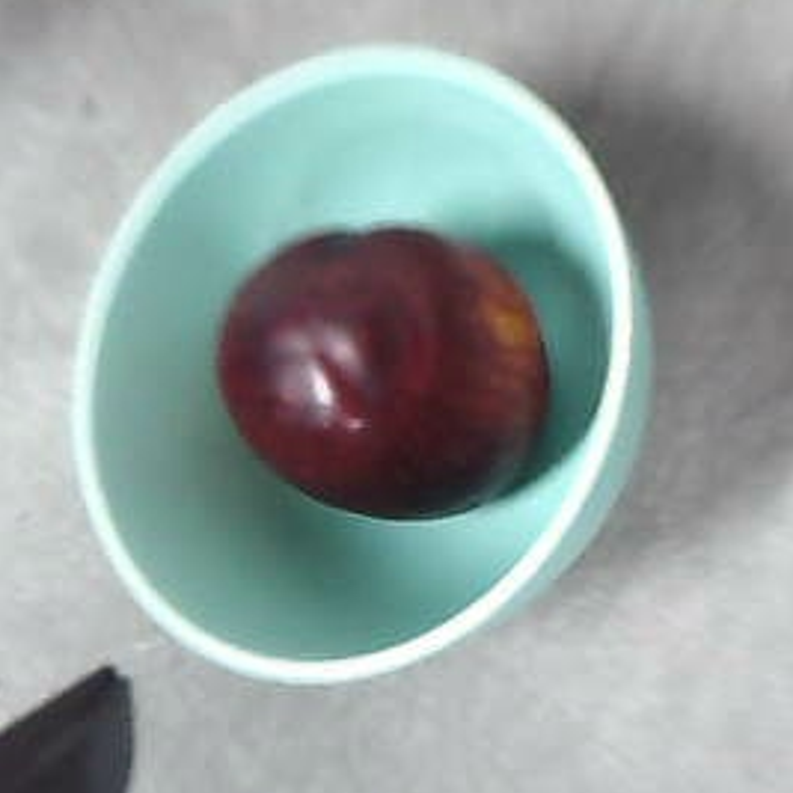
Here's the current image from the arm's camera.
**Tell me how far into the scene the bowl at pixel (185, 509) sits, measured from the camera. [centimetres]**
I'd say 27.6 centimetres.

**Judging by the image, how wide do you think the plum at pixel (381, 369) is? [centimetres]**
About 6.4 centimetres across.

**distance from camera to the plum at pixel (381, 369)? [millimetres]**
It's about 242 millimetres away.

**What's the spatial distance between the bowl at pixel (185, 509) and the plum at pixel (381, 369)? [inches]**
They're about 2.4 inches apart.

